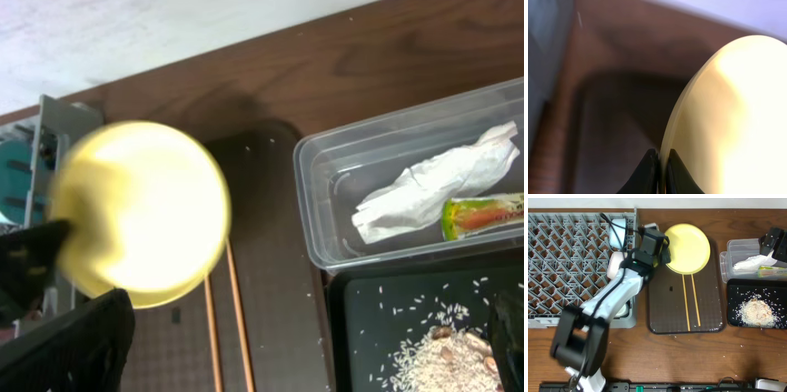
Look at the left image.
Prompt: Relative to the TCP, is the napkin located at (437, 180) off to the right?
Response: yes

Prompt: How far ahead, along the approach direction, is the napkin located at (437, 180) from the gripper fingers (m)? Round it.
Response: 0.29

